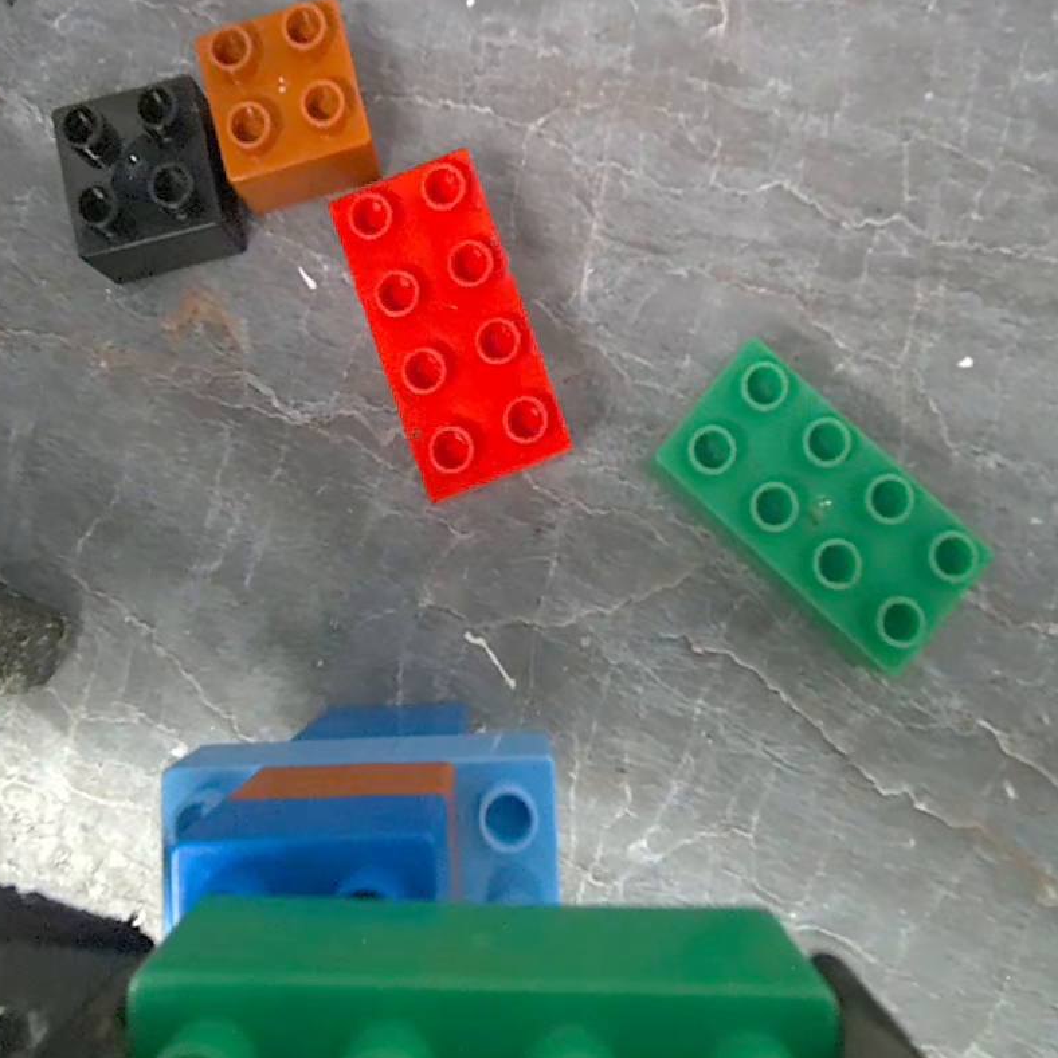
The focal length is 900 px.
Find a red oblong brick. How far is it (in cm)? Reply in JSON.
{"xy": [450, 320], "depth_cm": 18.8}
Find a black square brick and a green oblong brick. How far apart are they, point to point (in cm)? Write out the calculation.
Black square brick: pixel (144, 173), depth ≈ 19.4 cm
Green oblong brick: pixel (825, 505), depth ≈ 18.2 cm
Difference in the image plane ≈ 15.6 cm
Depth difference = 19.4 - 18.2 = 1.2 cm
Total distance = sqrt(difference in the image plane^2 + depth difference^2) = sqrt(15.6^2 + 1.2^2) = 15.6 cm
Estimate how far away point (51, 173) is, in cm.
21.2
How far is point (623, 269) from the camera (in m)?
0.207
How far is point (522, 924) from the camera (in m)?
0.092
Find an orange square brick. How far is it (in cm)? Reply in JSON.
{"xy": [283, 97], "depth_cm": 19.2}
